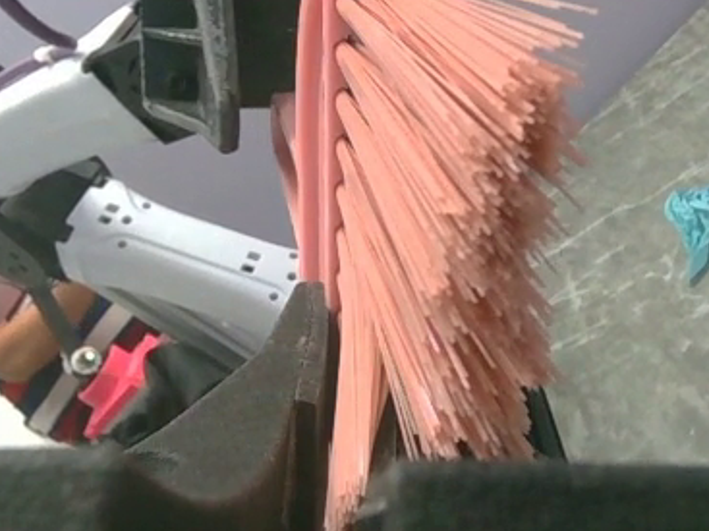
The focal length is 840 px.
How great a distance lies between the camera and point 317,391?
0.098 meters

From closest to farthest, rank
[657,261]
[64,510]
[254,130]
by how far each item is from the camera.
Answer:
1. [64,510]
2. [657,261]
3. [254,130]

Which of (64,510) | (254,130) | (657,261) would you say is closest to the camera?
(64,510)

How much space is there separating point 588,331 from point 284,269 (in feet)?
0.713

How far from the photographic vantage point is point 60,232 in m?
0.570

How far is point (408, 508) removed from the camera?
0.110ft

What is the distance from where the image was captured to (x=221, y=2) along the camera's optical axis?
211mm

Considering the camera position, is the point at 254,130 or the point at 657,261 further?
the point at 254,130

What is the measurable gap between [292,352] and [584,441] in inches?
18.01

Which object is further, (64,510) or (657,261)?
(657,261)

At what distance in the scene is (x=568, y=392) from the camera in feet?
1.865

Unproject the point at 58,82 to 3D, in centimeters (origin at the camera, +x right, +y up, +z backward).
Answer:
(-15.2, 9.5, -43.4)

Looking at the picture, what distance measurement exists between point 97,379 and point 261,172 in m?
0.742

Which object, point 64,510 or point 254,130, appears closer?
point 64,510

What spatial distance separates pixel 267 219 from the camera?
2.822 ft

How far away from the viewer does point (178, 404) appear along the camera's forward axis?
2.687ft

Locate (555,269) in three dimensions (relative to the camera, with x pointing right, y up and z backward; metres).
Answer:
(0.163, -0.003, -0.672)

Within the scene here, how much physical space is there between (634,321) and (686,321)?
0.045m

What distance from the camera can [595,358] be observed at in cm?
56.4

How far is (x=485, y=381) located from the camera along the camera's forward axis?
0.274 ft

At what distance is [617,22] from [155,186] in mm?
475

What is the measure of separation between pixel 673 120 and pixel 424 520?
0.678 metres

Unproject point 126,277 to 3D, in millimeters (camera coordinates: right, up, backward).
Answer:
(-154, -7, -580)
